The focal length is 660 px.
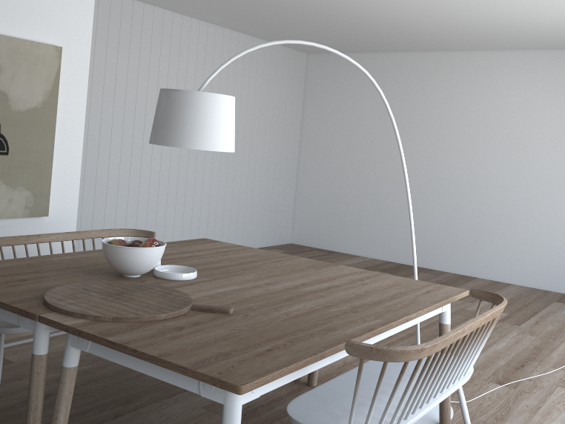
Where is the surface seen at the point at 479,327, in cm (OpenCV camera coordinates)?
(82, 47, 280)

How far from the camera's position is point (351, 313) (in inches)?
113

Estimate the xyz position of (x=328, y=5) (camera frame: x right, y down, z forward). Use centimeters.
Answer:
(44, -202, 627)

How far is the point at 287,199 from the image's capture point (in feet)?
31.6

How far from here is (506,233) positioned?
8158 mm

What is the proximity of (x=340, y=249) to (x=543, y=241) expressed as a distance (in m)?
2.72

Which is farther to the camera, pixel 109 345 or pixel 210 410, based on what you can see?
pixel 210 410

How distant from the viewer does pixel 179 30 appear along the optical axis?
287 inches

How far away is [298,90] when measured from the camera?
952cm

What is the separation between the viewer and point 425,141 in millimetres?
8664

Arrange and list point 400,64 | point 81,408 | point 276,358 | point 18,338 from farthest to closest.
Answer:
1. point 400,64
2. point 18,338
3. point 81,408
4. point 276,358

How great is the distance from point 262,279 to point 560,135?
5.63m

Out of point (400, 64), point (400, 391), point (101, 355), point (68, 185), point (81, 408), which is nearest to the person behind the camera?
point (101, 355)

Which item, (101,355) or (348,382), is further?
(348,382)

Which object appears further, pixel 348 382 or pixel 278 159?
pixel 278 159

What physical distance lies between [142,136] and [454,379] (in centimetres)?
491

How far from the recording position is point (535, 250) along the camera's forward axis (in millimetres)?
7986

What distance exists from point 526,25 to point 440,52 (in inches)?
79.2

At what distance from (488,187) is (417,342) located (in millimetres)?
4789

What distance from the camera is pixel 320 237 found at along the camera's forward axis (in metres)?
9.60

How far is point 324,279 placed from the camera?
3.56 m

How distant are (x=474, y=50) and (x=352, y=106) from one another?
1.84 m

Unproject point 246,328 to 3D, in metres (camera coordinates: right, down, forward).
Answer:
(-0.13, 0.43, 2.49)
